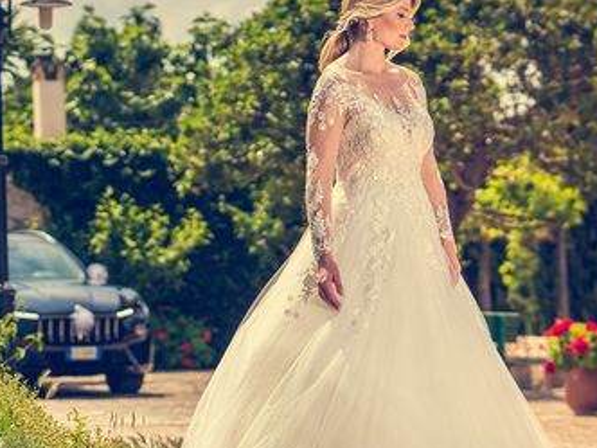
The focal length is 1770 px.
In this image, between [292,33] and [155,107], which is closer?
[292,33]

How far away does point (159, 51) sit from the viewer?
4085 cm

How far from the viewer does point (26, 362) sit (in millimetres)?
15942

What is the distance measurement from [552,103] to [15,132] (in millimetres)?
11209

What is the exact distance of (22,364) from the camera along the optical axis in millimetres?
15731

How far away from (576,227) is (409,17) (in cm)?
1866

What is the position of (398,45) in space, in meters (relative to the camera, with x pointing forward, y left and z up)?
(7.72, -0.43, 0.77)

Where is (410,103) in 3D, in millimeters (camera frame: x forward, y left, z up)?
(7733, -489, 525)

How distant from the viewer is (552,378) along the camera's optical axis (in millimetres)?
19913

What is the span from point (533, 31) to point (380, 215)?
1423cm

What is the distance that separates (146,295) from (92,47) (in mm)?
17885

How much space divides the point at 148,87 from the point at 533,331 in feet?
53.7

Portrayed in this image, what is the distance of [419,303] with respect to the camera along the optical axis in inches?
294

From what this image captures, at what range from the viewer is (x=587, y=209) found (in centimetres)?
2510

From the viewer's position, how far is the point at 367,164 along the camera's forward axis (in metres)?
7.66

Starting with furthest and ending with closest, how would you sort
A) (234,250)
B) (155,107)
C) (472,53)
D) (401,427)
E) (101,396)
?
1. (155,107)
2. (234,250)
3. (472,53)
4. (101,396)
5. (401,427)

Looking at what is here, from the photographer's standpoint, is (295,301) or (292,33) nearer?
(295,301)

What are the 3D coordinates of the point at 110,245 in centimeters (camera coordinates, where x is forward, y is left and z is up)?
(2333, 248, -29)

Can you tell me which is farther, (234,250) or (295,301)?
(234,250)

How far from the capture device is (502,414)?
292 inches

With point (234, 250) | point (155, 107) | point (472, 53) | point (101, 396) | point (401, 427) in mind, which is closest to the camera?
point (401, 427)

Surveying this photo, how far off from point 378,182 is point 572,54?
13997mm

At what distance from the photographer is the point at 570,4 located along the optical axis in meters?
21.3
